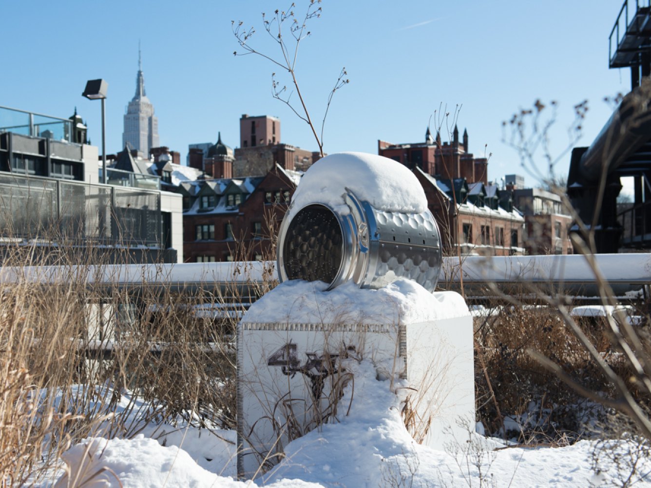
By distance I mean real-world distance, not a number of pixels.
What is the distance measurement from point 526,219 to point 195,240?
46659mm

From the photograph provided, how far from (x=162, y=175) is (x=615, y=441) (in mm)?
52854

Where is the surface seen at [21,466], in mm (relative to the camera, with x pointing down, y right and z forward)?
(933, -1272, 2968)

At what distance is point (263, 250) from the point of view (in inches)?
322

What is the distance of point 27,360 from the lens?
12.3ft

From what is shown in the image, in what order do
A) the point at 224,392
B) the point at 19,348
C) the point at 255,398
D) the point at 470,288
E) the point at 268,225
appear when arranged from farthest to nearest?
the point at 470,288 > the point at 268,225 > the point at 224,392 > the point at 255,398 > the point at 19,348

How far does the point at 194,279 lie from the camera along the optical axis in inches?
315

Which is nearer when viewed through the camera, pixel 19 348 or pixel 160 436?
pixel 19 348

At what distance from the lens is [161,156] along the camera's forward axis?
5715cm

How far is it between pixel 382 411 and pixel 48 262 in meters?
4.11

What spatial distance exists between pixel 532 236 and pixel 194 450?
3.35 metres

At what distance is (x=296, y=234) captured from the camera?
15.2ft

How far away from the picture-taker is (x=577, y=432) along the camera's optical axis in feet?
20.4

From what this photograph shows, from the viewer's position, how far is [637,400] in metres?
6.21

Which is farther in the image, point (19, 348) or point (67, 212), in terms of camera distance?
point (67, 212)

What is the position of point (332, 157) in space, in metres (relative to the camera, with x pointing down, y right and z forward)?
(-0.56, 0.04, 4.58)

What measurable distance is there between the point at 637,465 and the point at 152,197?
59.0 ft

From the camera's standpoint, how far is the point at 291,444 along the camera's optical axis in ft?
12.2

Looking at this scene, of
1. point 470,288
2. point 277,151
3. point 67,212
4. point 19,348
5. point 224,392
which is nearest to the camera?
point 19,348

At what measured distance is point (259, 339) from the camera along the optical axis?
4.16 meters

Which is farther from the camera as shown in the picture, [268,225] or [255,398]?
[268,225]

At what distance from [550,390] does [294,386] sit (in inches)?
132

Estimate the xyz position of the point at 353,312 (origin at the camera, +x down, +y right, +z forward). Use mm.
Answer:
(378, 152, 3948)
